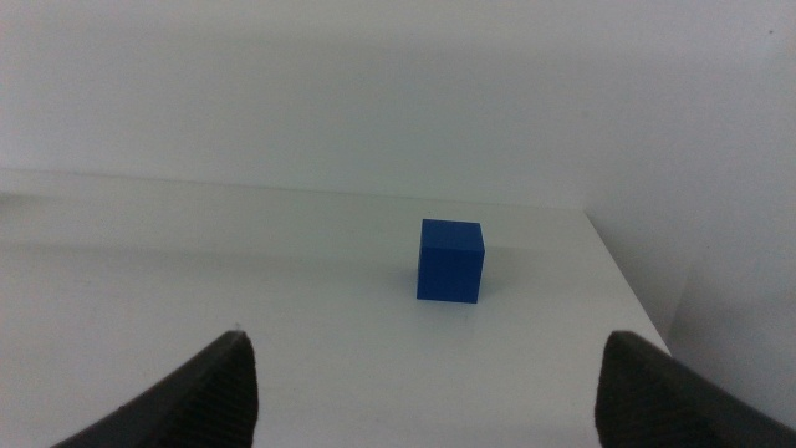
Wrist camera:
Q: lateral offset of the blue cube from the end effector's fingertips.
Options: 0.033 m right | 0.033 m left
=> 0.033 m right
Give the along-axis distance from the fingertip plane to the blue cube.
Options: 0.202 m | 0.303 m
=> 0.303 m
